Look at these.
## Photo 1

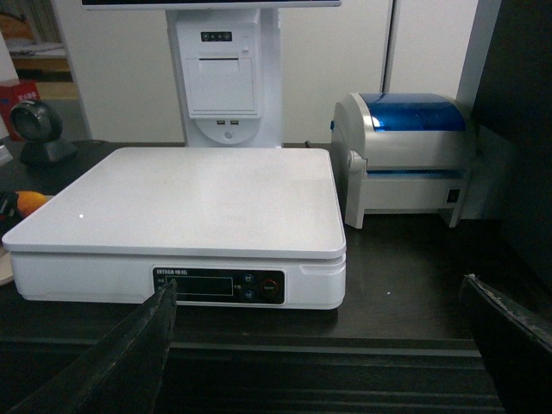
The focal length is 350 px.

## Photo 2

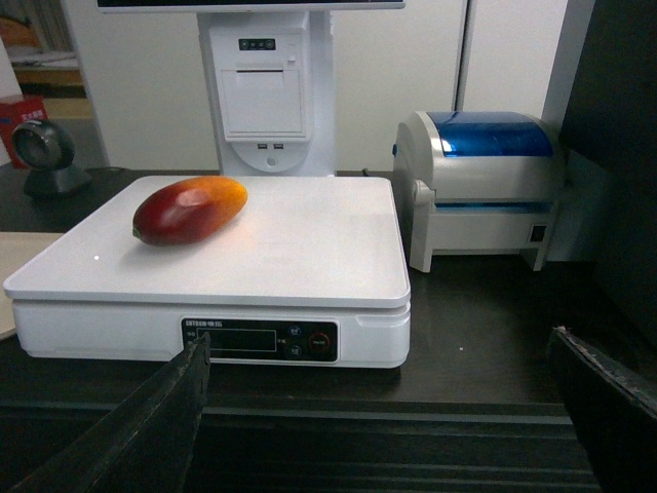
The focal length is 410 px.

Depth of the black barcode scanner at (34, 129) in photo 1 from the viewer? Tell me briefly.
Maybe 0.727 m.

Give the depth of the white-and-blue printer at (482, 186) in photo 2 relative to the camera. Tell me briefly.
Roughly 0.467 m.

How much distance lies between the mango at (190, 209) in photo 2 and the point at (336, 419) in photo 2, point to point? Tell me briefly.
roughly 0.231 m

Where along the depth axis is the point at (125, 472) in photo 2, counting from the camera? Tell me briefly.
Depth: 0.065 m.

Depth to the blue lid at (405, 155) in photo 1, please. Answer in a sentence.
It's about 0.466 m away.

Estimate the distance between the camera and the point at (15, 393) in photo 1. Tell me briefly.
Depth: 0.398 m.

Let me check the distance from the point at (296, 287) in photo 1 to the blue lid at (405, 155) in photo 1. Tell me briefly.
Estimated: 0.245 m.

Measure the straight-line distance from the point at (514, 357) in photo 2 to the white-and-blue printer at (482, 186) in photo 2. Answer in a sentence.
I'd say 0.190 m.

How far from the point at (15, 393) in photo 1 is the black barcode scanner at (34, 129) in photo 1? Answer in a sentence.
The distance is about 0.548 m.

